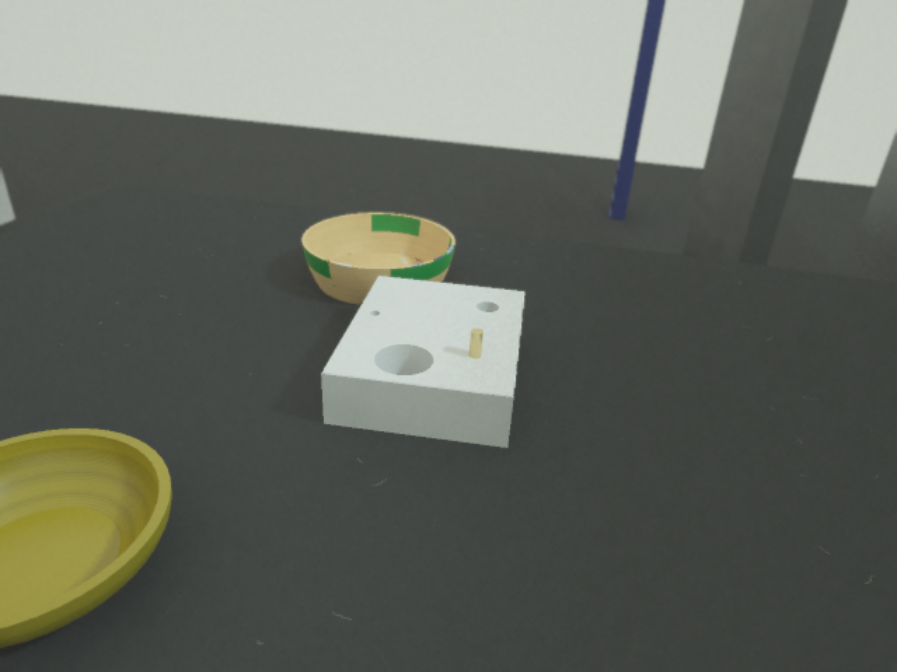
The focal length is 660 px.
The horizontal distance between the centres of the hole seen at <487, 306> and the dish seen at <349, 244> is 108mm.
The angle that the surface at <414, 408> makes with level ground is 90 deg.
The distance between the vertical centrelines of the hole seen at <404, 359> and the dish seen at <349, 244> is 144mm.
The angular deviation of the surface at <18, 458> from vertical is 19 deg.
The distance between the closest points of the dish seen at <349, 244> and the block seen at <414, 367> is 7mm.
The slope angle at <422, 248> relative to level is 70 deg.
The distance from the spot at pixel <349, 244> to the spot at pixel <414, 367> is 172mm.
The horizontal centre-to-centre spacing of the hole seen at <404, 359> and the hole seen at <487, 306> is 68mm.
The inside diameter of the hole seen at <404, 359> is 26mm.
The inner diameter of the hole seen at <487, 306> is 12mm.
